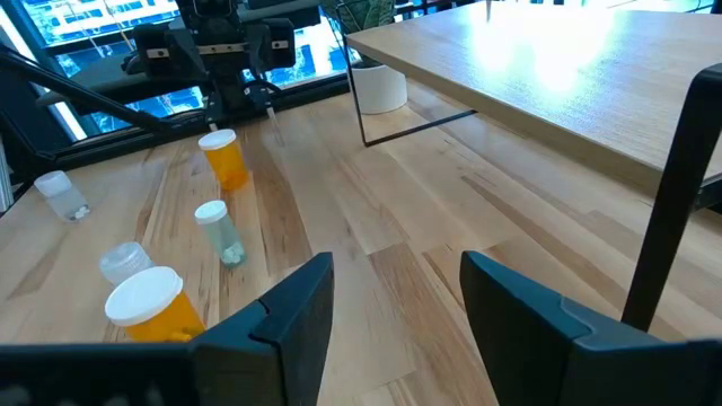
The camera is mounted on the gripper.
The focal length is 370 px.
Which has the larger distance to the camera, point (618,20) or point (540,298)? point (618,20)
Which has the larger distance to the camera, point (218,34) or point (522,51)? point (218,34)
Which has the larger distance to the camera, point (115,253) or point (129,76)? point (129,76)
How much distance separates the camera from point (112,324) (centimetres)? 30.9 centimeters
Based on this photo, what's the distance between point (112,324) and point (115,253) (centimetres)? 6.5 centimeters
